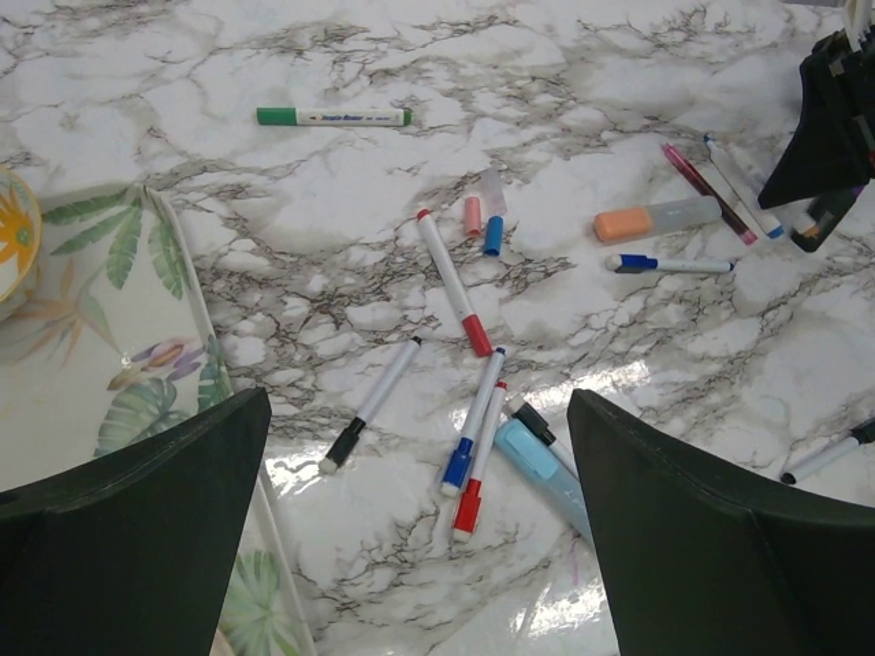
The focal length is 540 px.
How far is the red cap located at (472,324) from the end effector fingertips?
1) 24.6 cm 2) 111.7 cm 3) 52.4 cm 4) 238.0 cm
1
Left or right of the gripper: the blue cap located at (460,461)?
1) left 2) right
2
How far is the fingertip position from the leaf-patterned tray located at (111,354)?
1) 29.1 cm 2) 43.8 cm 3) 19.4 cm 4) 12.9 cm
1
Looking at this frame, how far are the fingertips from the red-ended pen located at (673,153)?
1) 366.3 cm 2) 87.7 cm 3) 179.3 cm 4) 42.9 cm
4
